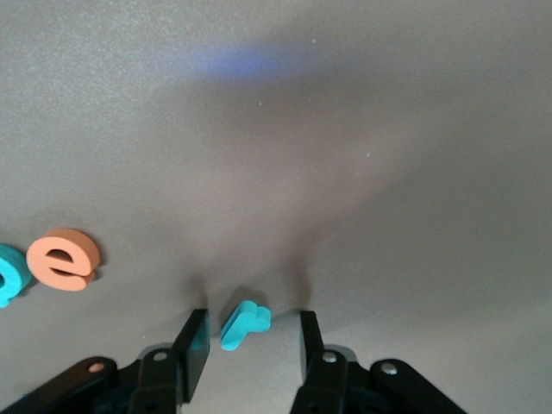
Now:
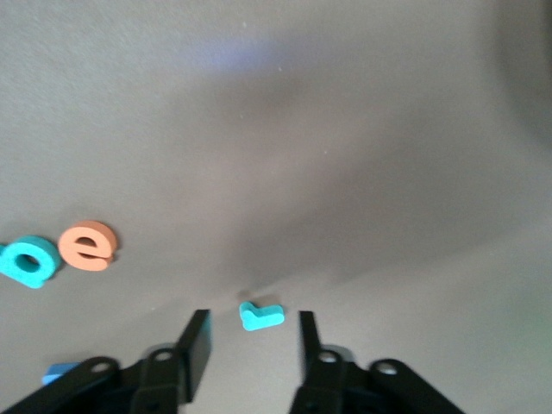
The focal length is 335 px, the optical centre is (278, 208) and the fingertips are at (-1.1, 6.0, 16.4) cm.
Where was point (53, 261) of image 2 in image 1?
[20, 277]
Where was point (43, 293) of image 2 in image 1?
[10, 314]
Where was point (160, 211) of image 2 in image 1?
[153, 221]
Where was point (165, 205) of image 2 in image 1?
[158, 213]
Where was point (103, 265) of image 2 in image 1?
[82, 284]
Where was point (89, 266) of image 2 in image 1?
[64, 284]
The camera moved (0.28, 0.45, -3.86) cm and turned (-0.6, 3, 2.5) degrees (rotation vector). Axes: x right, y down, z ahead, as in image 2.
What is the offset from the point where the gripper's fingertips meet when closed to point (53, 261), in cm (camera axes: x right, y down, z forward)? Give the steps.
Same point in image 1: (20, 277)
Lens distortion: small
Corrected for the turn = (20, 277) rotated by (0.6, -3, -2.5) degrees = (-5, 288)
Disparity in x = -5 - 53 = -58 px
Pixels from centre = -5 - 278 = -283 px
Depth = (focal length * move right - pixels from centre * move ahead) / disparity = (335 * 0.28 - (-283) * (-3.86)) / (-58) = (93.8 - 1092.38) / (-58) = -998.58 / (-58) = 17.2 cm
Right of the camera ~ -11.7 cm
Down from the camera ~ 2.8 cm
Offset = (right, down, depth) - fingertips = (-11.7, 2.8, 17.2) - (-1.1, 6.0, 16.4) = (-10.6, -3.2, 0.8) cm
Between the fingers? no
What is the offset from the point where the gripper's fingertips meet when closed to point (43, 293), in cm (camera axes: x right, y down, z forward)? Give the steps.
Same point in image 1: (10, 314)
Lens distortion: small
Corrected for the turn = (10, 314) rotated by (0.6, -3, -2.5) degrees = (-14, 327)
Disparity in x = -14 - 43 = -57 px
Pixels from centre = -14 - 278 = -292 px
Depth = (focal length * move right - pixels from centre * move ahead) / disparity = (335 * 0.28 - (-292) * (-3.86)) / (-57) = (93.8 - 1127.12) / (-57) = -1033.32 / (-57) = 18.1 cm
Right of the camera ~ -12.8 cm
Down from the camera ~ 4.7 cm
Offset = (right, down, depth) - fingertips = (-12.8, 4.7, 18.1) - (-1.1, 6.0, 16.4) = (-11.7, -1.3, 1.7) cm
Between the fingers? no
